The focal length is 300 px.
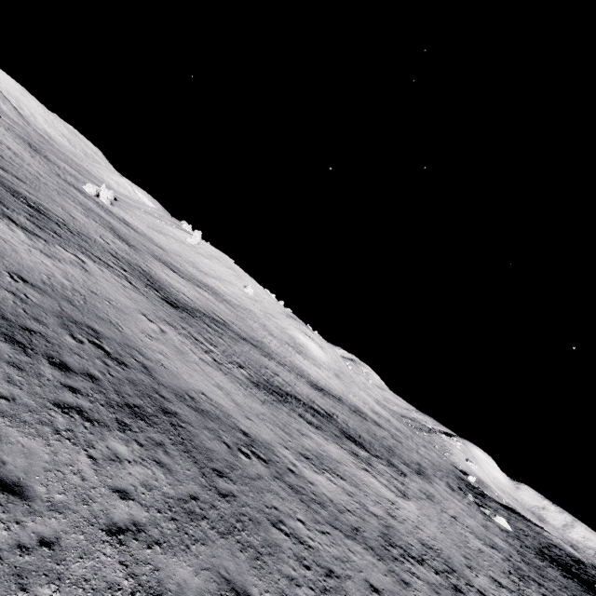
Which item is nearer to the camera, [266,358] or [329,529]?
[329,529]

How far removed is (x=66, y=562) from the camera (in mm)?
5566

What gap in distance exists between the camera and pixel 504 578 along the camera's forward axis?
24891 mm

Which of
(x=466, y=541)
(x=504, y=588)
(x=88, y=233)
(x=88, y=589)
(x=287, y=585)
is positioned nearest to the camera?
(x=88, y=589)

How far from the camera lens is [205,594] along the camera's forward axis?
6.80 metres

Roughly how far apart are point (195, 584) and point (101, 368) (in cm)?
838

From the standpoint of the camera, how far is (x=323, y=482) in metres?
16.9

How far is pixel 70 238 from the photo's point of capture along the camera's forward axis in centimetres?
2619

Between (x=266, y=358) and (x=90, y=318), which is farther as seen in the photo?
(x=266, y=358)

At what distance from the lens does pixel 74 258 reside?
22.2 metres

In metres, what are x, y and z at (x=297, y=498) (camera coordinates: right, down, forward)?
(-0.02, 9.02, 13.40)

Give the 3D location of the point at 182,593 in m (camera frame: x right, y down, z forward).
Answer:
(-2.51, 6.44, 6.49)

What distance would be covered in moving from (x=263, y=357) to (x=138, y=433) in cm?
3032

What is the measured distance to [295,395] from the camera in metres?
32.8

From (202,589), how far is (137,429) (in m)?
5.15

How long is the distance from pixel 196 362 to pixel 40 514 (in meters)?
14.4

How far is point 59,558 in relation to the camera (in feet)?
18.2

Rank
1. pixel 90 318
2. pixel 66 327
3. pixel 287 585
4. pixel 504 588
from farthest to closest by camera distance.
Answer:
pixel 504 588, pixel 90 318, pixel 66 327, pixel 287 585

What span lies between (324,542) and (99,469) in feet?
29.8

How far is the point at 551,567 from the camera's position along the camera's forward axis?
4484cm

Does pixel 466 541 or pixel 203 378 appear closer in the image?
pixel 203 378

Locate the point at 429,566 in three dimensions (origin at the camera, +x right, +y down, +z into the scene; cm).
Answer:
(739, 1507, 1672)

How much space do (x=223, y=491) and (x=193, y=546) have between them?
2.75 meters
